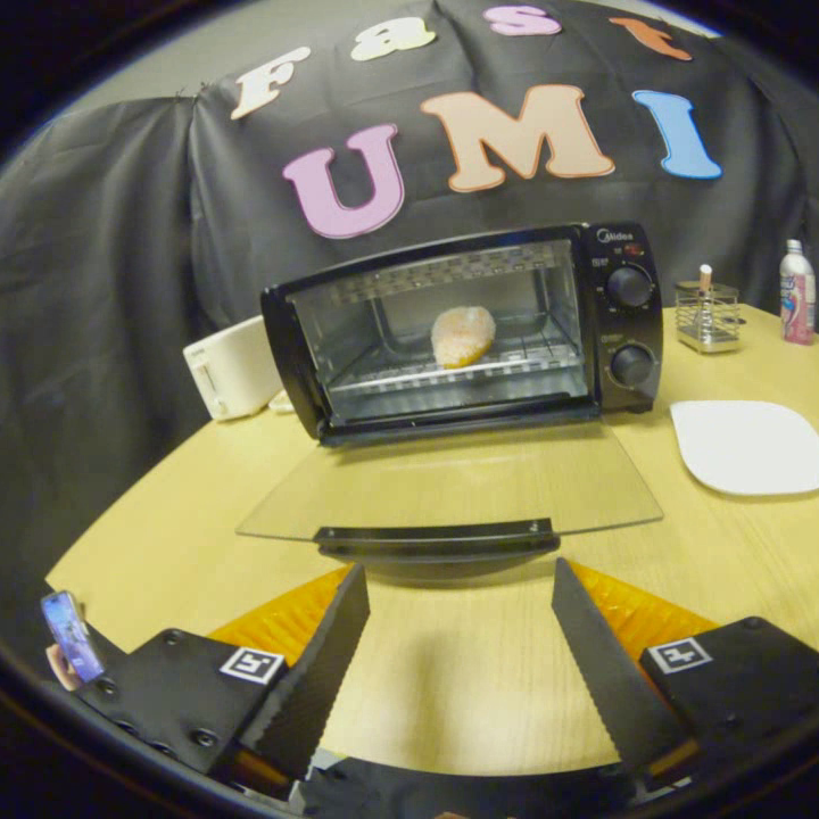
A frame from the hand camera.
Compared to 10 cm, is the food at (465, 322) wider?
no

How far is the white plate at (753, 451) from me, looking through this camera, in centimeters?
About 23.4 cm from the camera.

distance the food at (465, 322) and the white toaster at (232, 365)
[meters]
I get 0.408 m.

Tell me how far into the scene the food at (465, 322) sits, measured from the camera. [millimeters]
About 330 mm.

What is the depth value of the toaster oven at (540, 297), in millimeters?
Close to 481 mm.

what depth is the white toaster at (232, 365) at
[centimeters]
Roughly 50.6 cm.

